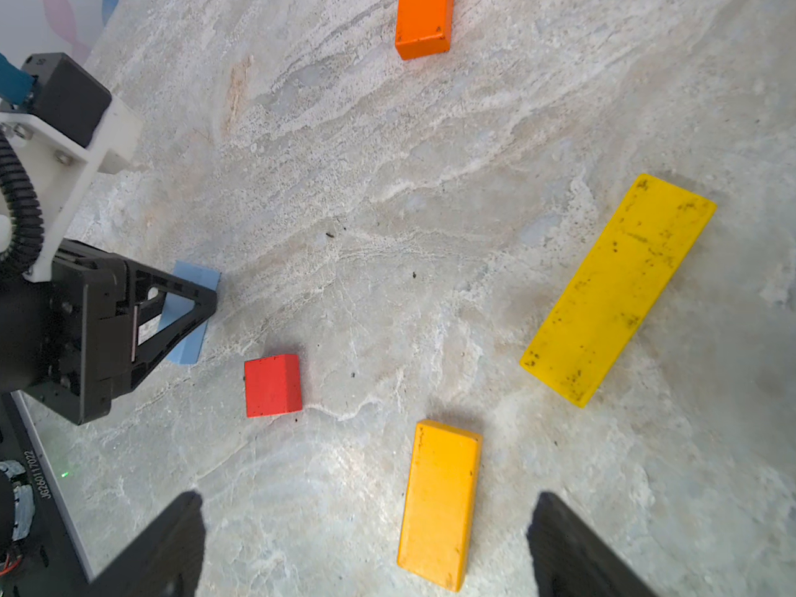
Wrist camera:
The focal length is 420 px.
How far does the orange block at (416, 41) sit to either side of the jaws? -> 2.3 centimetres right to line up with the orange block at (416, 41).
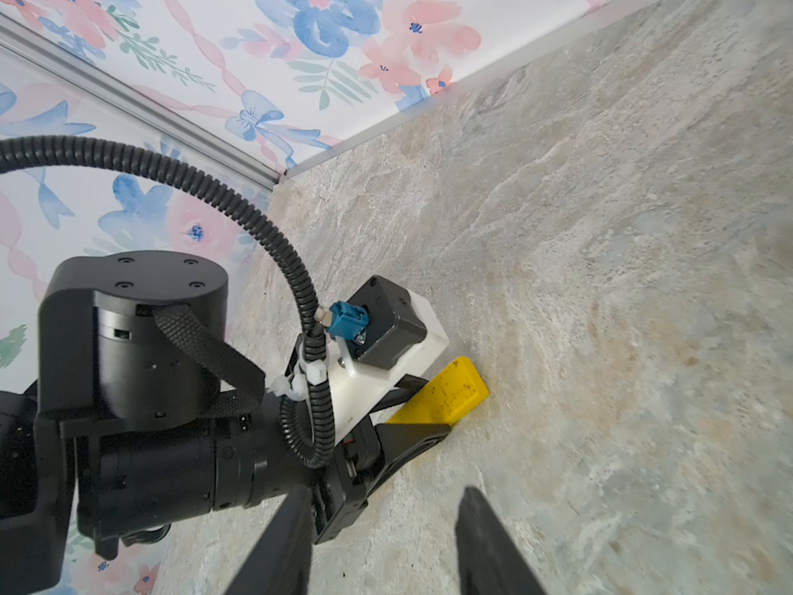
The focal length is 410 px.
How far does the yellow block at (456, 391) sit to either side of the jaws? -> 4.6 centimetres right to line up with the yellow block at (456, 391).
